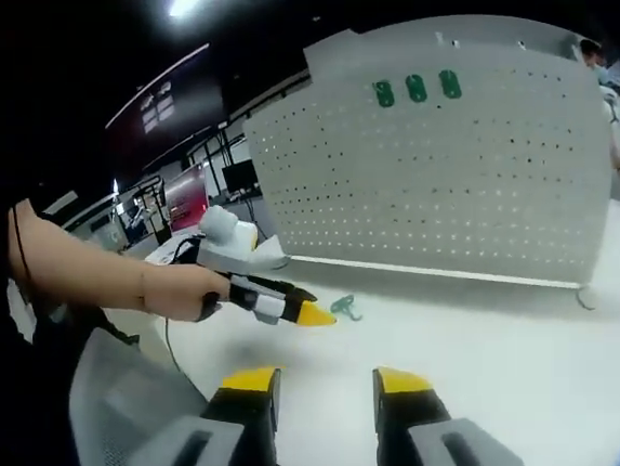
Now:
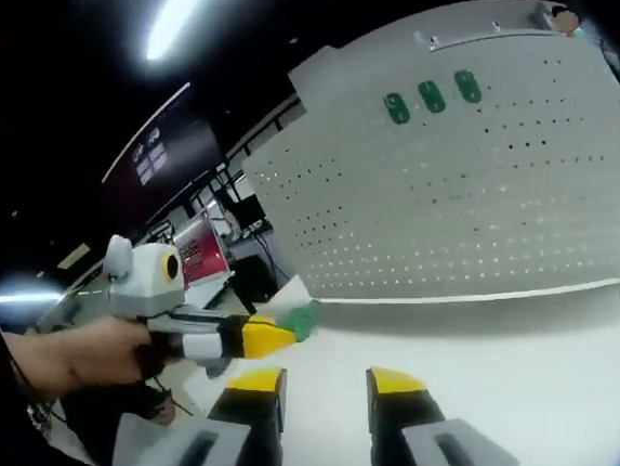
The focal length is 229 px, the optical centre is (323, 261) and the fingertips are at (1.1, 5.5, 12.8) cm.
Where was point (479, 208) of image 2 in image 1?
[458, 193]
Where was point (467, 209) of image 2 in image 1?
[447, 192]
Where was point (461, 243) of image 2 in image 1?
[436, 219]
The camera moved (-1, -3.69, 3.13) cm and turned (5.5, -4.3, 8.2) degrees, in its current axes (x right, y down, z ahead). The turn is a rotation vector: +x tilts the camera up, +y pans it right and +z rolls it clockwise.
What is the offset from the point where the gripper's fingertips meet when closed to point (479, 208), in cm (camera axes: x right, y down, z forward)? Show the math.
Match in image 1: (458, 193)
Lens distortion: too large to triangulate
Estimated depth: about 24.7 cm
Right of the camera: about 20.8 cm
Down from the camera: about -7.0 cm
From the fingertips = (right, down, depth) - fingertips = (20.8, -7.0, 24.7) - (1.1, 5.5, 12.8) = (19.7, -12.5, 11.9) cm
If I closed now, would that point be between the fingertips? no
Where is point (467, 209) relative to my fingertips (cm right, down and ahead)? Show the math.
Match in image 1: (447, 192)
Lens distortion: too large to triangulate
Estimated depth: about 25.8 cm
Right of the camera: about 19.4 cm
Down from the camera: about -7.0 cm
From the fingertips = (right, down, depth) - fingertips = (19.4, -7.0, 25.8) - (1.1, 5.5, 12.8) = (18.3, -12.5, 13.0) cm
If I closed now, would that point be between the fingertips? no
